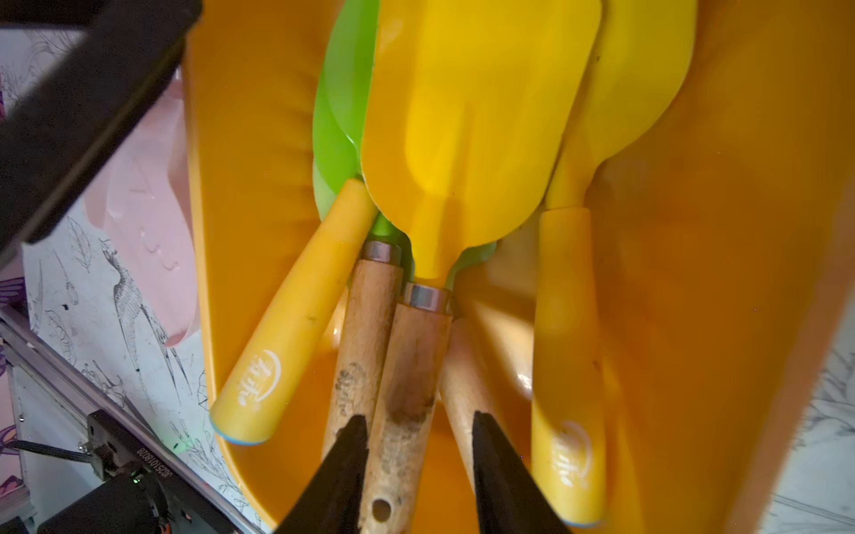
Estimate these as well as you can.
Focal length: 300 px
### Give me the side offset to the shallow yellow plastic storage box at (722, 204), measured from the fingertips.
right: 3.1 in

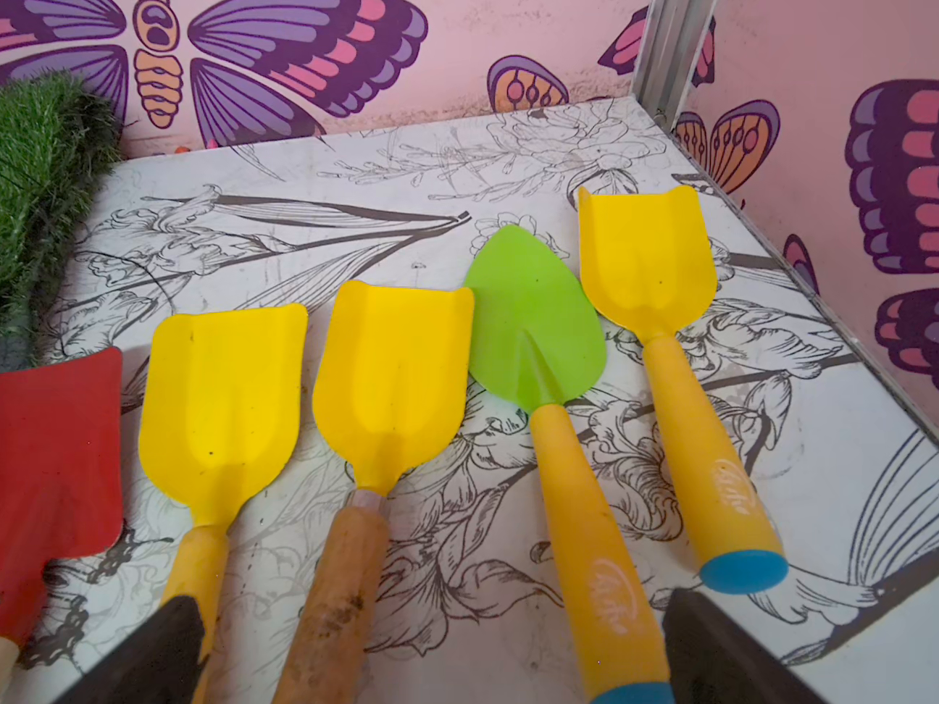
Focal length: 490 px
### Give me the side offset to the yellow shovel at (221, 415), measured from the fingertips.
left: 3.8 in

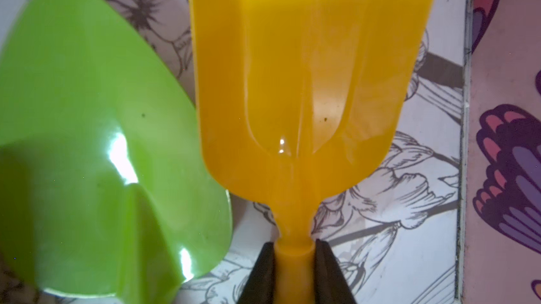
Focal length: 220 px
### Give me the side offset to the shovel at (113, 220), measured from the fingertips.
left: 2.6 in

